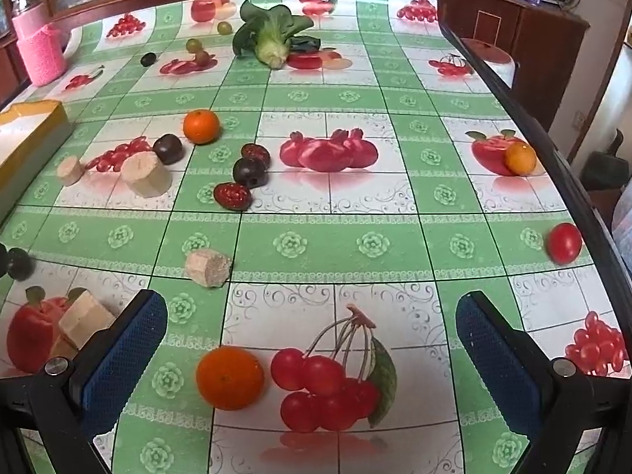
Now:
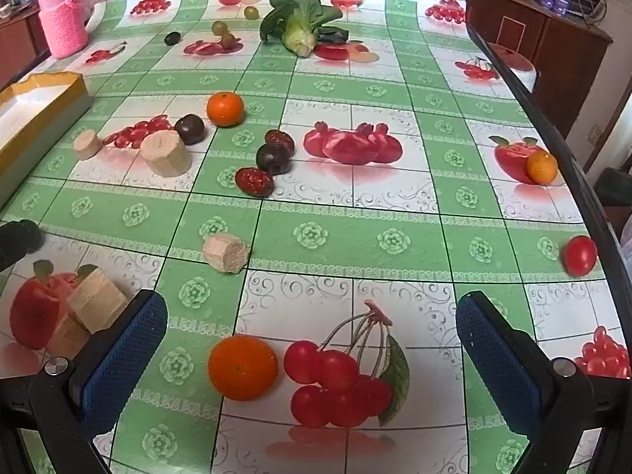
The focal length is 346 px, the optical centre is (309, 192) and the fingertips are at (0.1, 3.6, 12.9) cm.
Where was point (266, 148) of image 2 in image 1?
[242, 162]
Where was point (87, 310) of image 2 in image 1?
[78, 331]
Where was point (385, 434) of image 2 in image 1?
[377, 435]
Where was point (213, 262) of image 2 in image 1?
[196, 278]
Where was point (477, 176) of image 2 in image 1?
[455, 172]
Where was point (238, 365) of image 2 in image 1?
[224, 375]
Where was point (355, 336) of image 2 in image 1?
[339, 340]
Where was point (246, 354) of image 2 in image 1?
[231, 364]
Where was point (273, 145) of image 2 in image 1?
[248, 159]
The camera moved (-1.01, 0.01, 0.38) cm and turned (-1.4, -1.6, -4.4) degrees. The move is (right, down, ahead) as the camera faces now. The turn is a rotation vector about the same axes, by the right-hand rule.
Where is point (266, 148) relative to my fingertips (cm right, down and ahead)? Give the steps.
In image 1: (242, 162)
Lens distortion: too large to triangulate
Estimated depth ≈ 26.4 cm
Right of the camera = (x − centre x) × depth / focal length = (266 − 309) × 26.4 / 346 = -3.3 cm
Down from the camera = (y − centre y) × depth / focal length = (148 − 192) × 26.4 / 346 = -3.4 cm
From the fingertips = (right, down, depth) − fingertips = (-3.3, -3.4, 26.4) − (0.1, 3.6, 12.9) = (-3.4, -7.0, 13.5) cm
Is that point where the fingertips would close? no
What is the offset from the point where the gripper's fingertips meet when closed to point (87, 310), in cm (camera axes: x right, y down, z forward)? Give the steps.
In image 1: (78, 331)
Lens distortion: too large to triangulate
Estimated depth ≈ 15.8 cm
Right of the camera ≈ -12.6 cm
Down from the camera ≈ 6.7 cm
From the fingertips = (right, down, depth) − fingertips = (-12.6, 6.7, 15.8) − (0.1, 3.6, 12.9) = (-12.7, 3.1, 2.9) cm
Is that point where the fingertips would close? no
